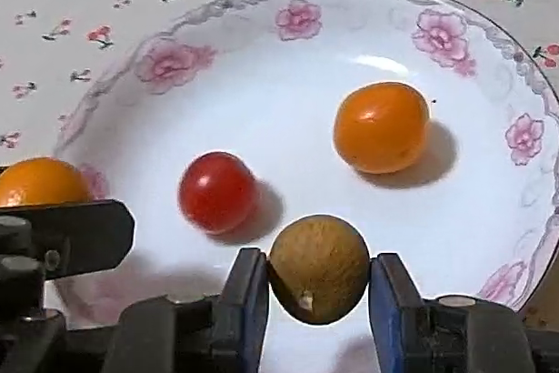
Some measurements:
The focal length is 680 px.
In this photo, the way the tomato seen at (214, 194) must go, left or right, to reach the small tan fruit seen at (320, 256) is right.
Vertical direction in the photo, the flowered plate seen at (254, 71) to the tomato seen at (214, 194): down.
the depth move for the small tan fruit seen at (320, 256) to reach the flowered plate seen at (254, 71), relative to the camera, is farther
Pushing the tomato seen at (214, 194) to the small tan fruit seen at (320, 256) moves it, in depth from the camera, closer
